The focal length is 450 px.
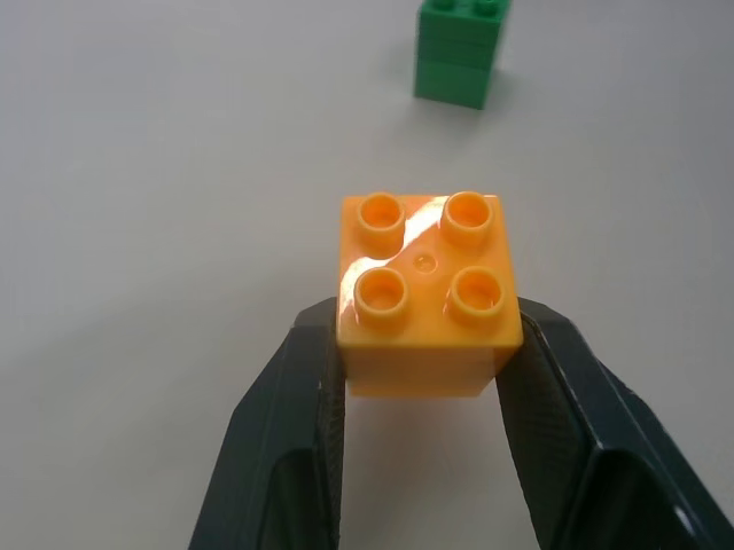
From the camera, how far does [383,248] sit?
8.4 centimetres

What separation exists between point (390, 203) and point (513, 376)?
0.130 feet

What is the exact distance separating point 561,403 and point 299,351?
0.132 feet

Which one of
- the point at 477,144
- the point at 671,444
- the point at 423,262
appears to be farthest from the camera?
the point at 477,144

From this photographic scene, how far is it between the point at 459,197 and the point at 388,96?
0.119 m

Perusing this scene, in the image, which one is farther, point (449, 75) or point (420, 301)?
point (449, 75)

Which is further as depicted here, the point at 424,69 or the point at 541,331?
the point at 424,69

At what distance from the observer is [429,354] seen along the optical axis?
0.079 metres

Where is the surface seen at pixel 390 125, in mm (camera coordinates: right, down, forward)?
(9, -61, 180)

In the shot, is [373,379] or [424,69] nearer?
[373,379]

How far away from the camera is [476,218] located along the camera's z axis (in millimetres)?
89

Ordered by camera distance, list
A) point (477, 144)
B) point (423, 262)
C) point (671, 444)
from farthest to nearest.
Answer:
point (477, 144) → point (423, 262) → point (671, 444)

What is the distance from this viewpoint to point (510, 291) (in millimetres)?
82

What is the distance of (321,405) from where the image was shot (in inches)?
2.57

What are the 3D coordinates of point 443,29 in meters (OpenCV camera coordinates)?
(0.029, -0.093, 0.168)

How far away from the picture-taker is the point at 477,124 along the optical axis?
0.180 m

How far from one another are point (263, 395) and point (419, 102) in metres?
0.155

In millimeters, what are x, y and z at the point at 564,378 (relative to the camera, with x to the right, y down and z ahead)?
(29, 15, 66)

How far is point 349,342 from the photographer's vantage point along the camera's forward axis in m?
0.077

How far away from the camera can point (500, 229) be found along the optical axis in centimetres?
8.8

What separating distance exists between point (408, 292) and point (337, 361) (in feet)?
0.060

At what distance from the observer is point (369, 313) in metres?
0.075
